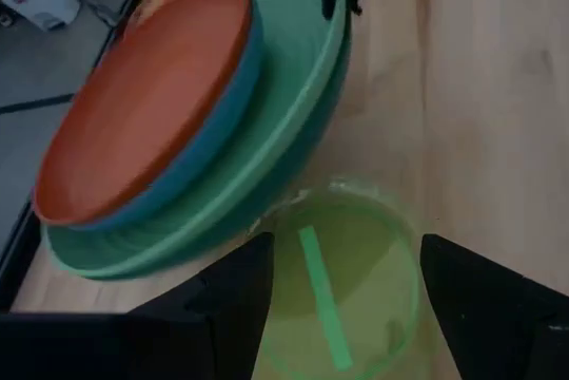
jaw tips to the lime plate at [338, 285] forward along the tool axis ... 0.10 m
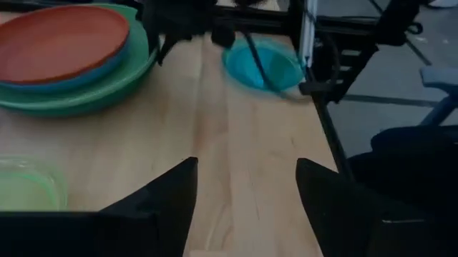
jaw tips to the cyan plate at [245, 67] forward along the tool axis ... 0.36 m
